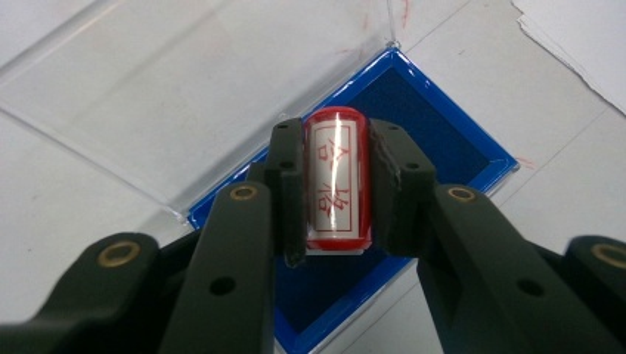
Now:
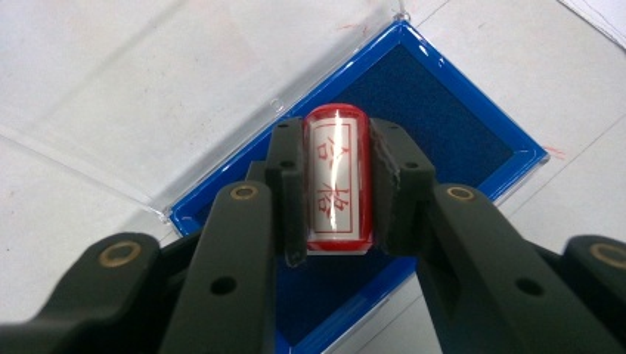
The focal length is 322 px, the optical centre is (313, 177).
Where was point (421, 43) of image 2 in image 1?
[410, 67]
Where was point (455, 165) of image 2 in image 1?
[440, 173]
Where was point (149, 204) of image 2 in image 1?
[169, 205]
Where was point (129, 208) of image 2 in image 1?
[148, 210]
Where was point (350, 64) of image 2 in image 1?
[349, 83]
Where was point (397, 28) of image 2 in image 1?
[389, 54]
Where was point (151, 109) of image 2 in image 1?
[167, 121]
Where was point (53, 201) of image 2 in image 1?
[74, 204]
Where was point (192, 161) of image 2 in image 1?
[205, 168]
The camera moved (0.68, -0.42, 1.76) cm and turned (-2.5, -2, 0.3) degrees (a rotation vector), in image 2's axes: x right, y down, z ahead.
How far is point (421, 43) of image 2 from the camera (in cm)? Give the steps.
Same point in image 1: (410, 67)
Lens distortion: small
With the camera's turn undone = (410, 67) rotated by (2.5, 2, -0.3) degrees = (423, 49)
Disparity in y = 49 - 43 = 6 px, too small to triangulate
Depth ≈ 13.5 cm
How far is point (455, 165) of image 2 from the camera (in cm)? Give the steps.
Same point in image 1: (440, 173)
Lens distortion: small
With the camera's turn undone = (440, 173) rotated by (2.5, 2, -0.3) degrees = (453, 158)
Disparity in y = 158 - 165 = -7 px, too small to triangulate
Depth ≈ 12.8 cm
